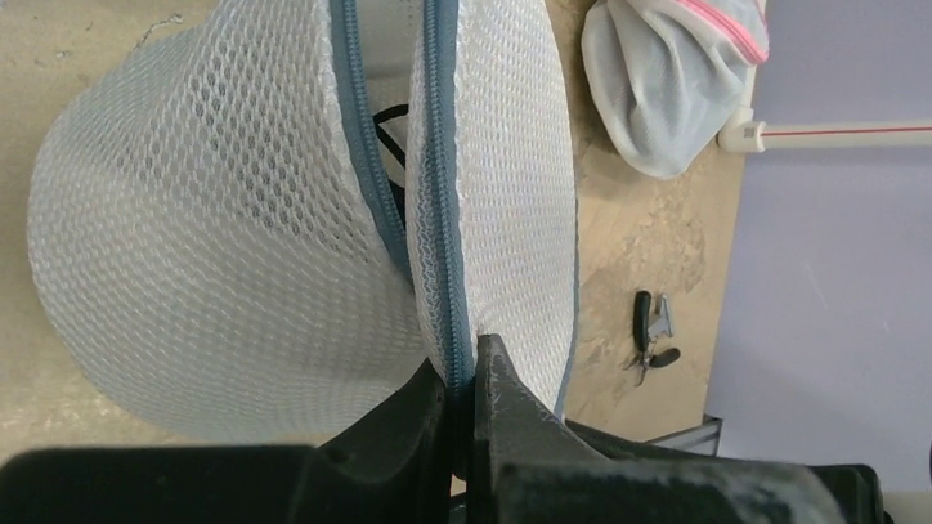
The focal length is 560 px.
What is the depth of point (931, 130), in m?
0.49
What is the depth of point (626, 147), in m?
0.40
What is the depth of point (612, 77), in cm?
38.5
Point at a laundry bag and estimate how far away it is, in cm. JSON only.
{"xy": [301, 218], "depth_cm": 12.1}
